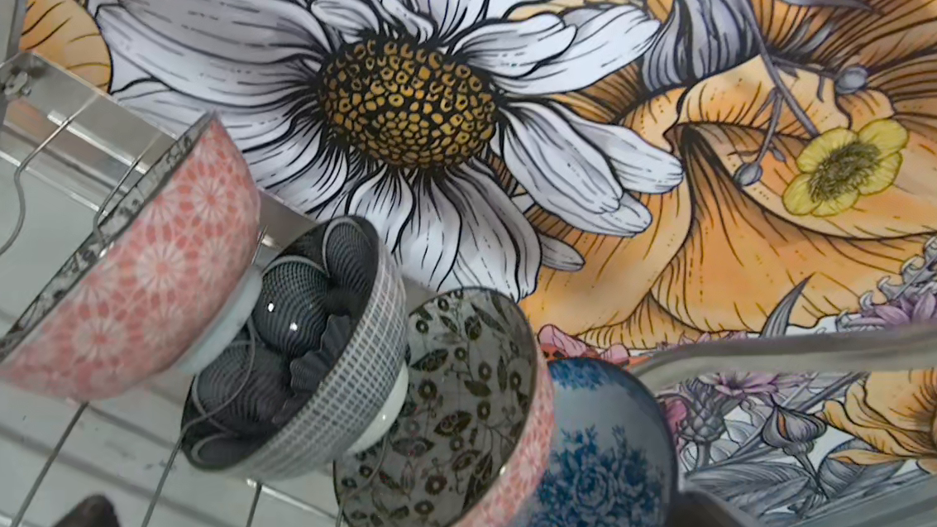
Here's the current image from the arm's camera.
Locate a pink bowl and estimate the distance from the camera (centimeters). column 146, row 285, 16.8 cm
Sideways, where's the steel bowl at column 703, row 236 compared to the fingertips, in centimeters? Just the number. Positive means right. Not in the image
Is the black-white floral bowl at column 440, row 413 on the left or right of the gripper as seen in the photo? right
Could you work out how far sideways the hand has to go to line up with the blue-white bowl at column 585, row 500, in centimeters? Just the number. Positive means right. 10.6
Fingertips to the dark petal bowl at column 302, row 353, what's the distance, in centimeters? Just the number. 19.5
